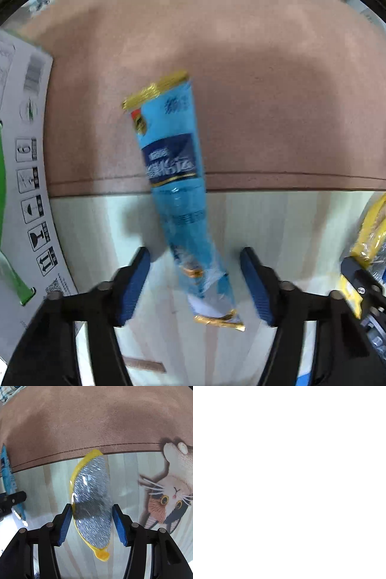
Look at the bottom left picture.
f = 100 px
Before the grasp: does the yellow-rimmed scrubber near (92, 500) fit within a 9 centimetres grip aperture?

Yes.

